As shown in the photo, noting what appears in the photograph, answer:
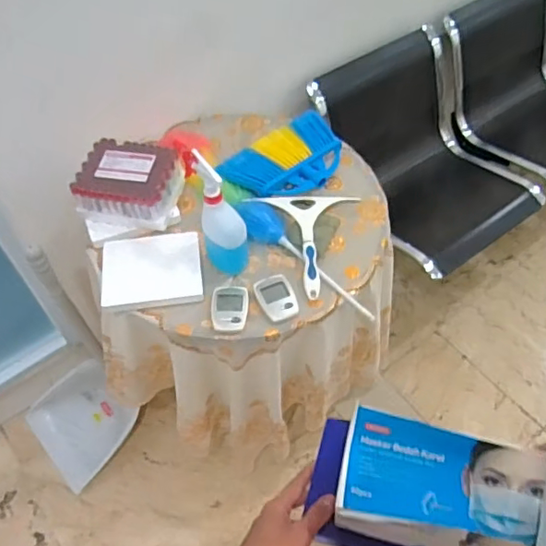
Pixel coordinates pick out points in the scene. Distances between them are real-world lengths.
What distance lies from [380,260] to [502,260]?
0.96 meters

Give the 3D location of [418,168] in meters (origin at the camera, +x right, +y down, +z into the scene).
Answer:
(0.439, -0.316, 1.669)

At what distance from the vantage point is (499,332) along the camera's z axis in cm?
168.7

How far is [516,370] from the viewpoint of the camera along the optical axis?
5.294 feet

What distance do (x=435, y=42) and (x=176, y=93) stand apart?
75.6cm

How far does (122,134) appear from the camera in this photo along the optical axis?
128.0cm

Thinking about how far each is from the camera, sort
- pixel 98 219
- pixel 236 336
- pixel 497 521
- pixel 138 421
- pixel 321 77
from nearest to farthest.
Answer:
pixel 497 521 < pixel 236 336 < pixel 98 219 < pixel 321 77 < pixel 138 421

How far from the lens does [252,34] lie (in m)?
1.30

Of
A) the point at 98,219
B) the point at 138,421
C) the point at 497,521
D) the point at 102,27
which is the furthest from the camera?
the point at 138,421

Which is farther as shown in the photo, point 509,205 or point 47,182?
point 509,205

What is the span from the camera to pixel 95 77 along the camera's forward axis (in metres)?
1.22

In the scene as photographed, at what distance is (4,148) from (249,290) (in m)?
0.60

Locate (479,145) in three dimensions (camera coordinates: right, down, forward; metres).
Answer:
(0.613, -0.380, 1.642)

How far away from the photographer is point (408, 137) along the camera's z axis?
1617 mm

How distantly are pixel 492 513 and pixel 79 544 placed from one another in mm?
1216

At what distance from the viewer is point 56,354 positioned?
67.54 inches

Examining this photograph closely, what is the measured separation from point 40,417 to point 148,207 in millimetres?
913

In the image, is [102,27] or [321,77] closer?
[102,27]

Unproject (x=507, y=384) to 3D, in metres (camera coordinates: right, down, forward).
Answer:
(0.678, 0.321, 1.596)

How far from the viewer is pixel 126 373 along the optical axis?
1.15 m

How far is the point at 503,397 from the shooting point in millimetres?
1575

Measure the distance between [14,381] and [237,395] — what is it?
0.94m

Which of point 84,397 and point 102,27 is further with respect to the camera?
point 84,397
